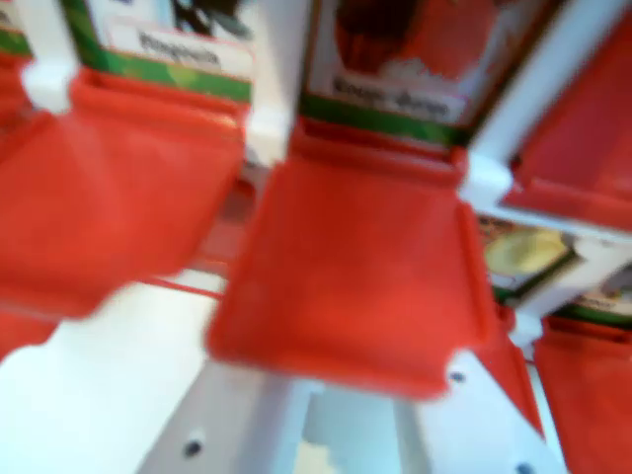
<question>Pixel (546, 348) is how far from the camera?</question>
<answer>3.1 in</answer>
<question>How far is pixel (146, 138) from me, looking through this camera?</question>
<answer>1.9 in</answer>
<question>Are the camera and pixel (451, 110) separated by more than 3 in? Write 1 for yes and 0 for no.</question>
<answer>0</answer>
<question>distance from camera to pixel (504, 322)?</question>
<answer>3.2 in</answer>
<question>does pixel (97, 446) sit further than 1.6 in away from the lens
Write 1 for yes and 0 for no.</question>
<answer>1</answer>
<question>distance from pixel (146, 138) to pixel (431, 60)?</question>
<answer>1.5 in</answer>
